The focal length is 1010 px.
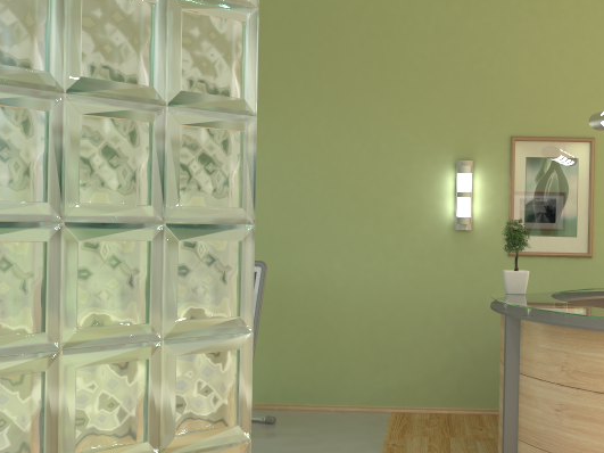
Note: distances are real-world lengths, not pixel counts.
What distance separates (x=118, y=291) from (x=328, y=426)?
250 inches

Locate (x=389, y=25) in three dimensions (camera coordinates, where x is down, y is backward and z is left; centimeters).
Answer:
(-168, -841, -73)

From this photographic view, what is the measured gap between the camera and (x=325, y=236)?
27.9 feet

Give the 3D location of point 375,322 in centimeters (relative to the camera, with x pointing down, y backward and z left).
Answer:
(81, -844, -62)

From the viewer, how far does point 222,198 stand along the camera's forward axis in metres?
1.85

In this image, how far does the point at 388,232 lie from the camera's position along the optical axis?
841 cm

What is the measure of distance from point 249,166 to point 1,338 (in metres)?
0.56

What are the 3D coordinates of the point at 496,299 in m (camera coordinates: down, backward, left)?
(0.45, -6.11, -1.19)

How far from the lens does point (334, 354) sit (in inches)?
334

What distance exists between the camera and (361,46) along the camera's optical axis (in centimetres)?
844

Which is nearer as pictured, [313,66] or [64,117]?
[64,117]

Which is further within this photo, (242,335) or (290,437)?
(290,437)

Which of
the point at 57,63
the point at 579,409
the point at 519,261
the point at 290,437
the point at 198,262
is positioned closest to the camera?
the point at 57,63

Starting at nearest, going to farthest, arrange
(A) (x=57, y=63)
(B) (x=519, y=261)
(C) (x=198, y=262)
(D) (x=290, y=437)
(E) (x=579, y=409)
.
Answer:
(A) (x=57, y=63)
(C) (x=198, y=262)
(E) (x=579, y=409)
(D) (x=290, y=437)
(B) (x=519, y=261)

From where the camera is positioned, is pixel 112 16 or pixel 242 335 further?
pixel 242 335

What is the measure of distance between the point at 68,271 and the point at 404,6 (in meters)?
7.13

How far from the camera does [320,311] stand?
850 cm

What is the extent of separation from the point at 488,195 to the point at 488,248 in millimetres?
446

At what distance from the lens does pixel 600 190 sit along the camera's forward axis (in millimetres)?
8185

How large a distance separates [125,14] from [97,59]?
0.32 feet

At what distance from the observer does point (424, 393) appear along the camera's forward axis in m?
8.38

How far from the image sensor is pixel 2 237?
5.06ft

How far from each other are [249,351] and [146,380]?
0.73ft
